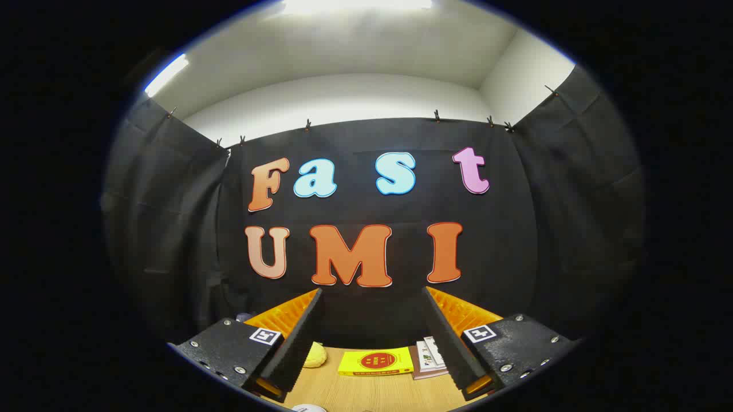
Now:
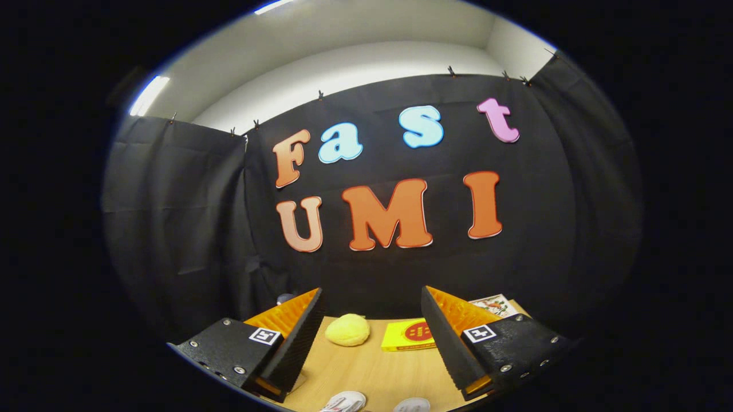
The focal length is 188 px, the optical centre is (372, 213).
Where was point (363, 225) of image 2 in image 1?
[326, 261]
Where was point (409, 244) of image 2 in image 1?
[369, 284]
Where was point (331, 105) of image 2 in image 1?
[315, 137]
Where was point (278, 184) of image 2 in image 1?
[250, 208]
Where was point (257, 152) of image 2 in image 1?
[237, 170]
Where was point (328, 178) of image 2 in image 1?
[299, 212]
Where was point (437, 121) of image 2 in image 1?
[411, 169]
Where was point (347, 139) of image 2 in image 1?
[323, 177]
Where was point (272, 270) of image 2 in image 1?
[233, 289]
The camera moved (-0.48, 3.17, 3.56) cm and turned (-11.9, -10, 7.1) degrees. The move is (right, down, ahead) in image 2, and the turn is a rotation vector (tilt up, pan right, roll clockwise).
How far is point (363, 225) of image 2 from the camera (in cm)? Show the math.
In image 1: (326, 261)
Lens distortion: too large to triangulate
Estimated depth: about 83.9 cm
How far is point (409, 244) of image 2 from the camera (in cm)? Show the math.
In image 1: (369, 284)
Lens distortion: too large to triangulate
Estimated depth: about 78.8 cm
